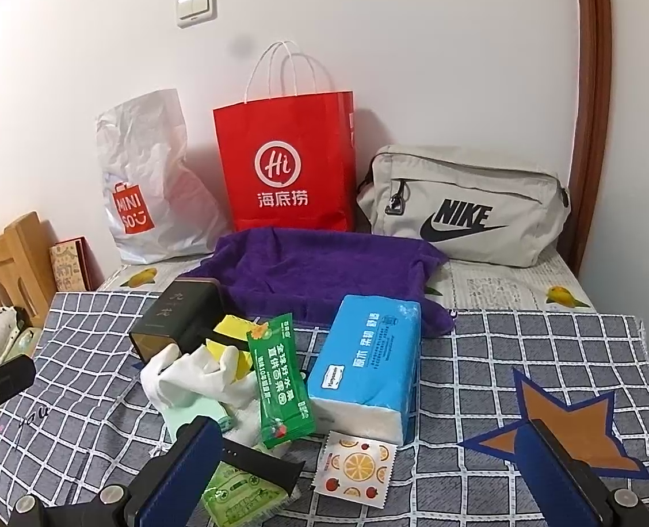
- Camera distance of the blue tissue pack at (367, 366)?
Options: 30.0 cm | 61.8 cm
- 30.0 cm
- Camera distance of the checked cloth at (476, 504)?
Options: 4.4 cm | 20.9 cm | 12.5 cm | 7.4 cm
- 20.9 cm
- Camera distance of the spot at pixel (106, 222)?
Options: 84.9 cm | 408.9 cm | 186.3 cm | 897.3 cm
- 84.9 cm
- Camera distance of the purple towel at (327, 268)?
Options: 96.8 cm | 57.1 cm
- 57.1 cm
- Camera distance of the spot at pixel (173, 110)?
Options: 30.5 cm | 56.0 cm | 102.8 cm
- 56.0 cm
- Camera distance of the spot at pixel (596, 83)?
Options: 49.4 cm | 70.9 cm | 146.0 cm | 101.7 cm
- 49.4 cm
- Which one's nearer, the spot at pixel (437, 45) or the spot at pixel (256, 414)?
Options: the spot at pixel (256, 414) | the spot at pixel (437, 45)
- the spot at pixel (256, 414)
- So how far away from us is the spot at pixel (361, 369) in this picture?
Options: 48.7 cm | 29.6 cm
- 29.6 cm
